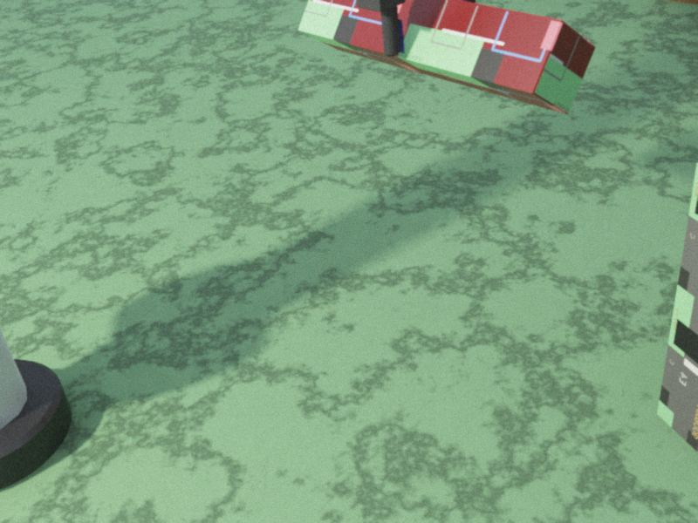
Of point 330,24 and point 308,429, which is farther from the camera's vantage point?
point 308,429

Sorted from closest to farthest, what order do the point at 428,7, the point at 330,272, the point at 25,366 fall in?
the point at 428,7
the point at 25,366
the point at 330,272

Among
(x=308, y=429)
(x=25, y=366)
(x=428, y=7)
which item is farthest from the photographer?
(x=25, y=366)

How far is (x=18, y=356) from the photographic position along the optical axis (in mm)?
720

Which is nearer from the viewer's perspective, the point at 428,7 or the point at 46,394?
the point at 428,7

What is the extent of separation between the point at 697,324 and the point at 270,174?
566mm

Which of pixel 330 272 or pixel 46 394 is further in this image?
pixel 330 272

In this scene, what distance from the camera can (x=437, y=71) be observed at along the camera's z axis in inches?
19.17

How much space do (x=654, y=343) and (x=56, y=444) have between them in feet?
1.56

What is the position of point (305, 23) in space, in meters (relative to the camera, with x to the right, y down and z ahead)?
(-0.030, -0.163, 0.551)

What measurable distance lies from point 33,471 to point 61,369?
0.12 m

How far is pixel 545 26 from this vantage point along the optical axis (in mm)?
428

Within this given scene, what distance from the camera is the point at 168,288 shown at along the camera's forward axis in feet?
2.57

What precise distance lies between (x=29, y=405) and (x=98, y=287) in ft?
0.67

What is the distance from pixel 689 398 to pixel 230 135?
69.8cm

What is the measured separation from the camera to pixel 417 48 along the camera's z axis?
0.48 metres

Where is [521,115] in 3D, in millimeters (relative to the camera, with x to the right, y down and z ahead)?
(220, -186, 1026)

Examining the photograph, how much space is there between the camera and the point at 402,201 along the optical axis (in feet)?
2.88

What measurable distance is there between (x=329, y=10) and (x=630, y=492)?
1.241 ft

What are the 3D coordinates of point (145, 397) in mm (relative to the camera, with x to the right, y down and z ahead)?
(-166, 112, 657)

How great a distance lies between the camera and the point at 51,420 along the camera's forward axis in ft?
1.98

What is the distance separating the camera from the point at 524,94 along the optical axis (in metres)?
0.44

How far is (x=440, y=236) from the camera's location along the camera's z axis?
2.663 feet
